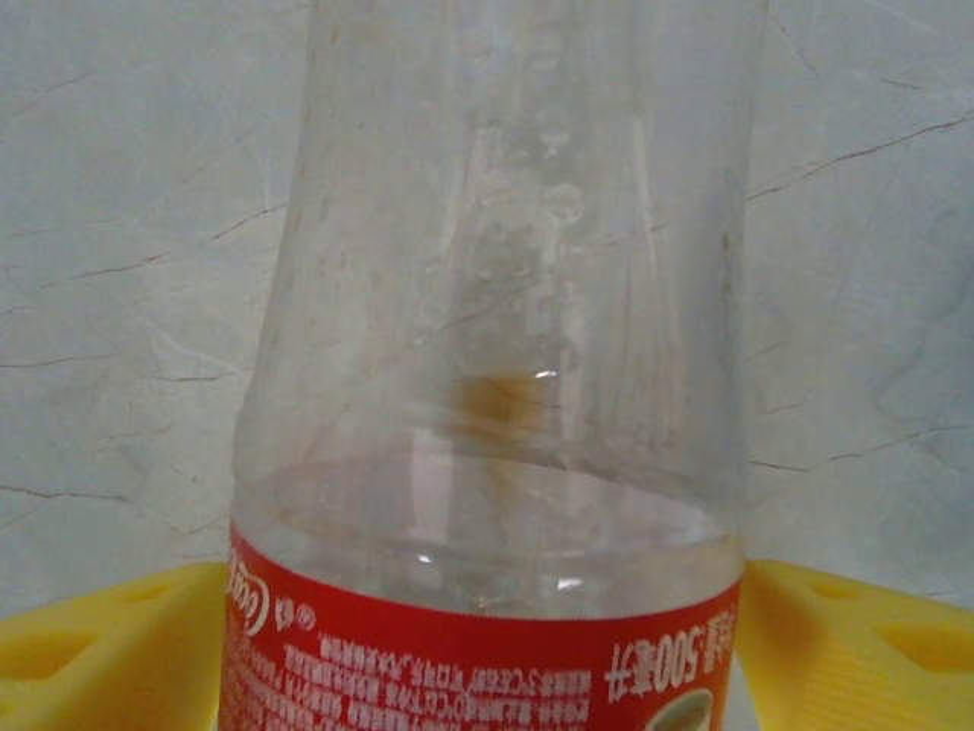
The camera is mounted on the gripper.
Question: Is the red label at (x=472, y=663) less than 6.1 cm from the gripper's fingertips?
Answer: yes

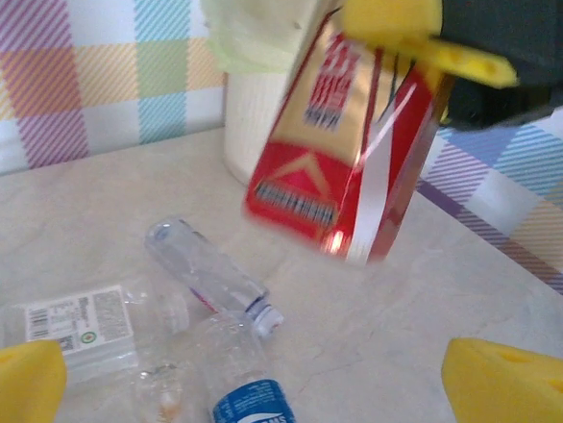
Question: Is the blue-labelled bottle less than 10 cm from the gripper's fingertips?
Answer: no

